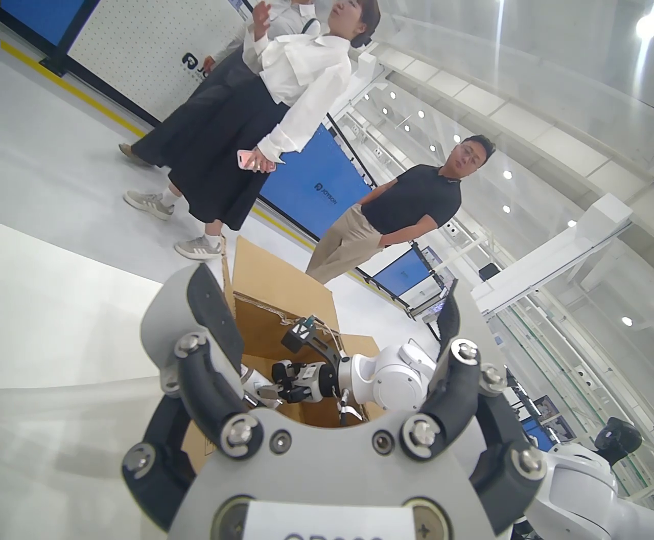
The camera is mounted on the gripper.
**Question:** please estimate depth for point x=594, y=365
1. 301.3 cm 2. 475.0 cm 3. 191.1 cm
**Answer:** 2

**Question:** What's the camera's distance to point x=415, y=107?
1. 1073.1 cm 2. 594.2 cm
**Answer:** 2

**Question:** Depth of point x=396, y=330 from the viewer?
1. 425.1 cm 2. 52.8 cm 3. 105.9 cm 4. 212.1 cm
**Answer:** 1

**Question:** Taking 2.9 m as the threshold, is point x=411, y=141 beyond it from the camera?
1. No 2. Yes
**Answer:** 2

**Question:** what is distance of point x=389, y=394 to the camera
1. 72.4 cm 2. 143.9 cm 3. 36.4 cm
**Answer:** 3

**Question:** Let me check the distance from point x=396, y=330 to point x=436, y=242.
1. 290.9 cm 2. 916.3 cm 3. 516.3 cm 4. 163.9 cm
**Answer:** 1

